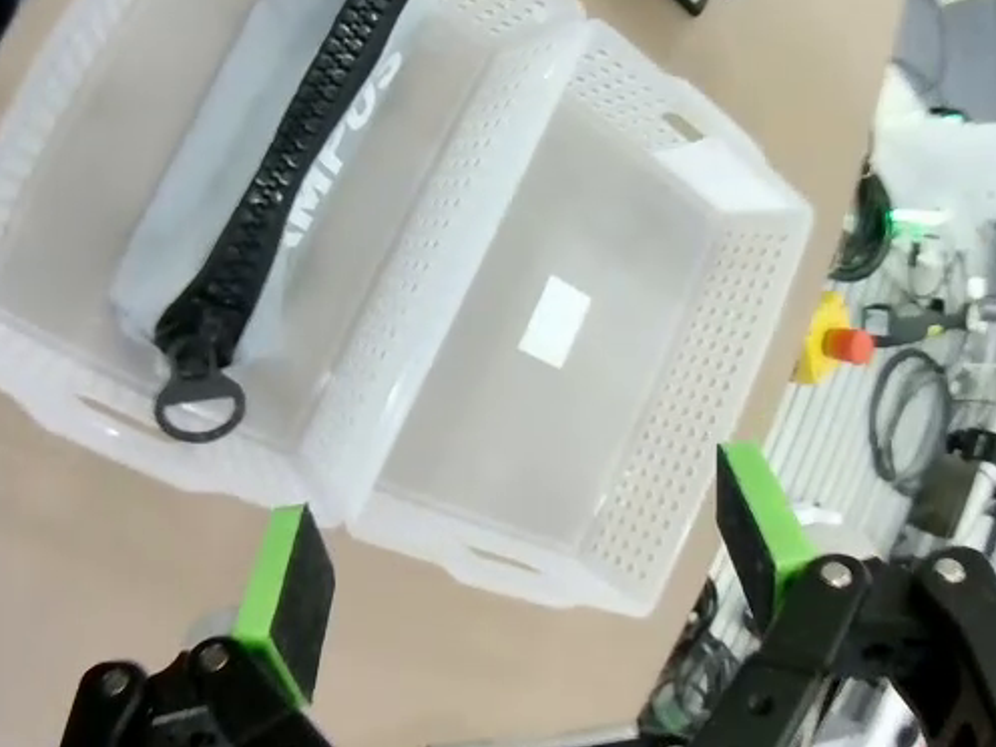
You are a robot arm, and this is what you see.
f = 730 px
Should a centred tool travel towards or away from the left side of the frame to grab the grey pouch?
Towards.
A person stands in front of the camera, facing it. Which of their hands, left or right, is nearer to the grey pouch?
Right.
